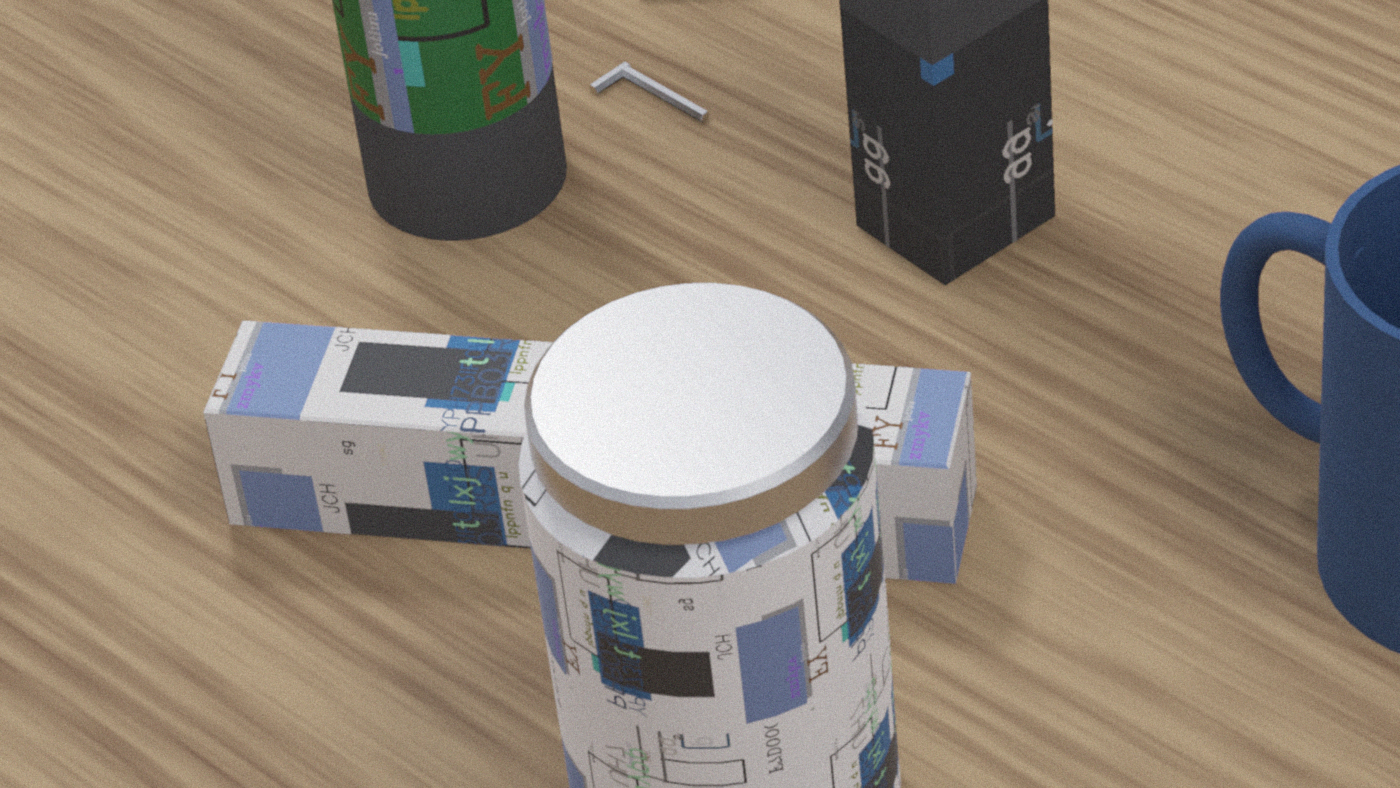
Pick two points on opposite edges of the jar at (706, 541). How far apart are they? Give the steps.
Real size ≈ 7.9 cm
Edges: (532, 555), (880, 529)
Size in the image = sqrt((880 - 532)^2 + (555 - 529)^2) = 349 px
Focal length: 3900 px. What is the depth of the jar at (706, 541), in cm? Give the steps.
Distance from the camera = focal length * real size / size in the image = 3900 * 7.9 / 349 = 88.3 cm
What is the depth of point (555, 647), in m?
0.904
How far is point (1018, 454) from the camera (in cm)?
105.3
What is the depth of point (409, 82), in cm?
110.3
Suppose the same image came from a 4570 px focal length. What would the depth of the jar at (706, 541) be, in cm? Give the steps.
Distance from the camera = focal length * real size / size in the image = 4570 * 7.9 / 349 = 103.4 cm
